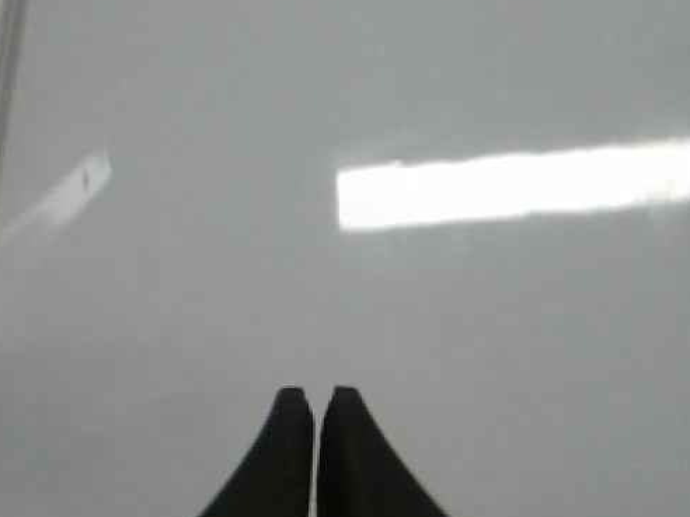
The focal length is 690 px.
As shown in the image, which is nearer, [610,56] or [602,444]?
[602,444]

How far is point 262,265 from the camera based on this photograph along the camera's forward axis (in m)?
0.20

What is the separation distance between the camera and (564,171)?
0.22 m

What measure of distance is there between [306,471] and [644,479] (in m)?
0.14

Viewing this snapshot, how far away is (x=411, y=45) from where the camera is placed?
23.3 centimetres

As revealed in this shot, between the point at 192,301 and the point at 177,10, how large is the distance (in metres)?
0.10

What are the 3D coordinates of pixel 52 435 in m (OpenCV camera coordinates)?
(-0.078, 0.047, 0.184)

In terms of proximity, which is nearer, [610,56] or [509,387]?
[509,387]

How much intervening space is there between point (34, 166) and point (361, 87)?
0.11 metres

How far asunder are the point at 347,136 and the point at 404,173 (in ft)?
0.07

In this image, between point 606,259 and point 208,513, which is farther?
point 606,259

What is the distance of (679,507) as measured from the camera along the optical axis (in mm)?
191

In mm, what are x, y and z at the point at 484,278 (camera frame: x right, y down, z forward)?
(41, 6, 208)

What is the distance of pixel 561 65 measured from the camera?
23.5cm

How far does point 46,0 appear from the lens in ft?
0.74

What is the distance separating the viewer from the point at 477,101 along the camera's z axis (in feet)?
0.75

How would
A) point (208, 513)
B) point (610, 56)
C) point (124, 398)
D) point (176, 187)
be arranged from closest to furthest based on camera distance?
1. point (208, 513)
2. point (124, 398)
3. point (176, 187)
4. point (610, 56)

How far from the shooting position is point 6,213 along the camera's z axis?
0.20m

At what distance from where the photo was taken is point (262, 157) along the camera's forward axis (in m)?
0.22

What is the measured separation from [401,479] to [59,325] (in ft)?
0.46

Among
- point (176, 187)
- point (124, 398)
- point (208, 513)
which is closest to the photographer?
point (208, 513)

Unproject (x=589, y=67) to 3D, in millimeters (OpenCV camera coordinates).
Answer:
(82, -64, 236)

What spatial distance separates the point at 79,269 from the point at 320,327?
0.237 ft
